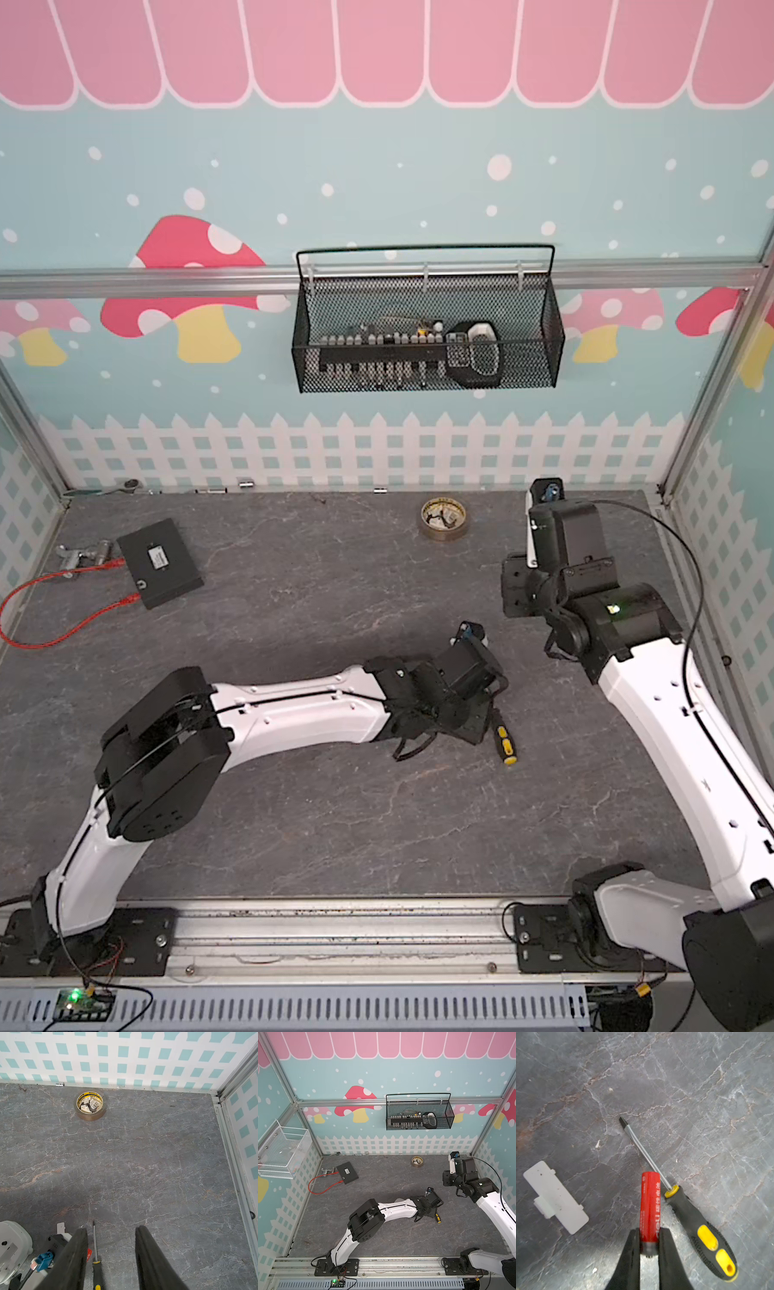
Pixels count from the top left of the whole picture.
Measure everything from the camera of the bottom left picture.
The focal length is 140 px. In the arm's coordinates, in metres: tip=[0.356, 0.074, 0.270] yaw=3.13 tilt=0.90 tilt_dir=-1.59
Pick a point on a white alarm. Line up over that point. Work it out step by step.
White alarm: pixel (1, 1253)
Where the gripper would land: (110, 1232)
Offset right in the picture ~ -0.219 m
Offset up in the picture ~ -0.038 m
Picture right, in the arm's axes = (cos(yaw), sin(yaw)) = (cos(3.13), sin(3.13)) = (-1.000, 0.012)
Picture up, in the arm's axes = (-sin(yaw), cos(yaw)) = (-0.012, -1.000)
Move = offset right * picture right + offset up * picture up = -0.219 * (-1.000, 0.012) + (-0.038) * (-0.012, -1.000) = (0.219, 0.035) m
Target = tip + move = (0.356, 0.074) + (0.219, 0.035) = (0.575, 0.109) m
Distance to move = sqrt(0.219**2 + 0.035**2) = 0.222 m
Already lined up (within 0.02 m)? 0.222 >= 0.02, so no
